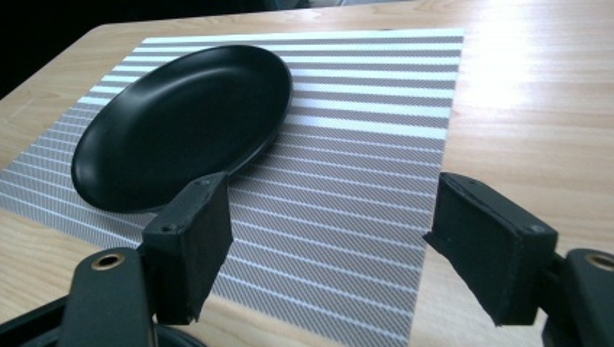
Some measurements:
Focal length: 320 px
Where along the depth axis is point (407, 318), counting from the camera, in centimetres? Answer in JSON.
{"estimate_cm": 16.5}
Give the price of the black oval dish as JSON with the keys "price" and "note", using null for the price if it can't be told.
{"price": null, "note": "The price can't be told from the photo."}
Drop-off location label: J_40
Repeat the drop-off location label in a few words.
J_40
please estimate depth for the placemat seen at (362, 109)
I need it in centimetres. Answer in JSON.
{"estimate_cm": 27.0}
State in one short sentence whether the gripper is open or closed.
The gripper is open.
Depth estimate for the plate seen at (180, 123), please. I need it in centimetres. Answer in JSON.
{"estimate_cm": 31.6}
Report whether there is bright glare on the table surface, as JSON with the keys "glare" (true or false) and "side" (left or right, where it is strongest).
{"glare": true, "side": "right"}
